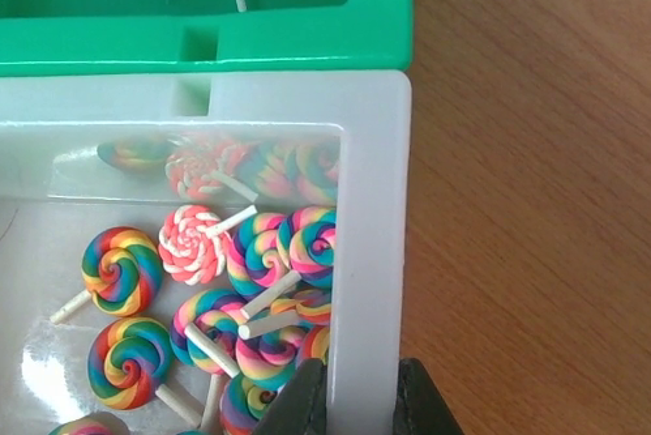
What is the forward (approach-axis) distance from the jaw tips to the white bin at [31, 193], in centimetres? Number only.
7.5
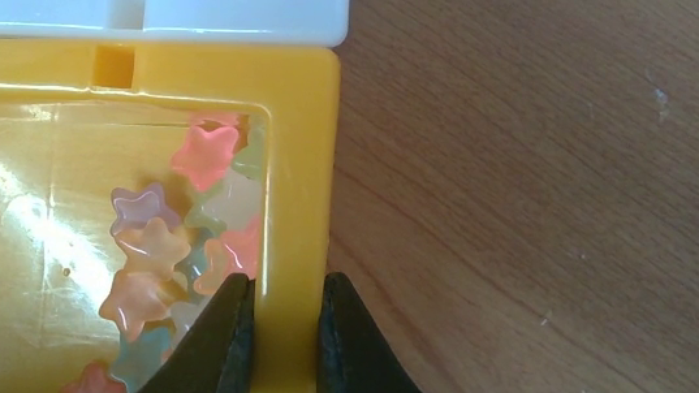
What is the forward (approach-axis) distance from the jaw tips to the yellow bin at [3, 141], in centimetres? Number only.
7.3
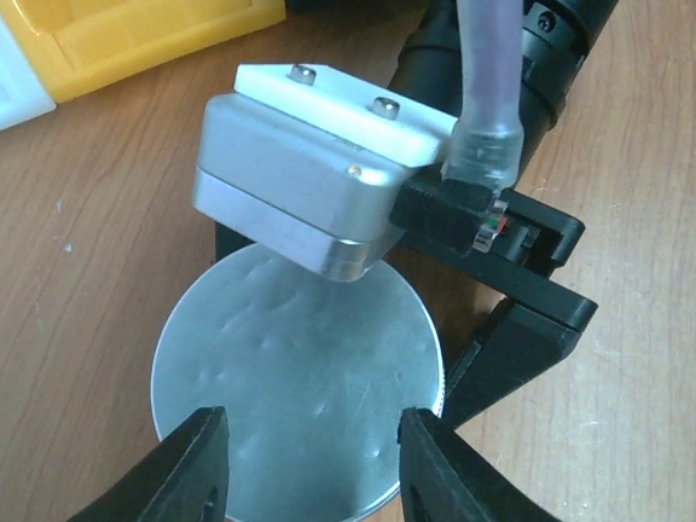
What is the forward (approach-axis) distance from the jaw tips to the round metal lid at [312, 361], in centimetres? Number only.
3.6
